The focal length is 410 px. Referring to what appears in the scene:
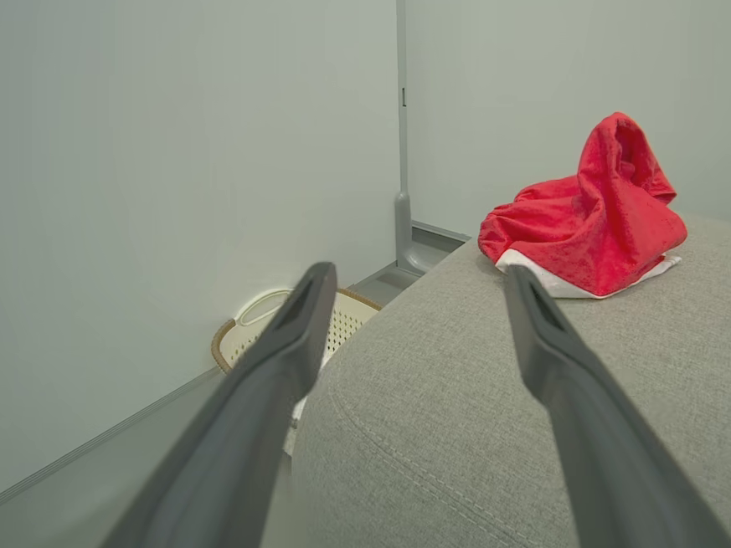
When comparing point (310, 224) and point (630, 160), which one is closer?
point (630, 160)

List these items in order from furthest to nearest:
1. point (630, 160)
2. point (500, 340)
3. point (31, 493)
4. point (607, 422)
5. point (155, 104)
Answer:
point (31, 493) > point (155, 104) > point (630, 160) > point (500, 340) > point (607, 422)

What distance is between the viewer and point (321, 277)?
0.098 m

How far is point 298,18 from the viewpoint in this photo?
1.956 ft

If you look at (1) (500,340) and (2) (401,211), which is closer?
(1) (500,340)

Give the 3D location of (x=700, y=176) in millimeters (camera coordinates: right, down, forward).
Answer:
(618, -181, 679)

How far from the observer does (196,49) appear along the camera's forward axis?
0.522 m

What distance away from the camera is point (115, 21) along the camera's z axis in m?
0.456

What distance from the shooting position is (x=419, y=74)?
96.5cm

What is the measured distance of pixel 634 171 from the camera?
0.381 m

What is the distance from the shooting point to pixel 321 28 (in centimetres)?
62.8

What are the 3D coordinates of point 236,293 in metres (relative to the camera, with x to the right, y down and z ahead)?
(-0.209, 0.031, 0.695)

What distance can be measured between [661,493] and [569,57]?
90.0 centimetres

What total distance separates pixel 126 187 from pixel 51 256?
0.372ft

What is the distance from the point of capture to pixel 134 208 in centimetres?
54.3

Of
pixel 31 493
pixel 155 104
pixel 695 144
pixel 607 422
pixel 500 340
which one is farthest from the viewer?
pixel 695 144

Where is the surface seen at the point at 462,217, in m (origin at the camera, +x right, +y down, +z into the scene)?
(0.260, -0.152, 1.065)

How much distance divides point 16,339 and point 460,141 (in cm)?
88.9

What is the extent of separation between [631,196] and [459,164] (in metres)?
0.701

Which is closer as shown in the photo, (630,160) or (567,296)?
(567,296)

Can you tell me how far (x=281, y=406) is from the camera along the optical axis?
0.255ft

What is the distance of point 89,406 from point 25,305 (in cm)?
17.4

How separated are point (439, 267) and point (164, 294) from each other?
1.332 feet
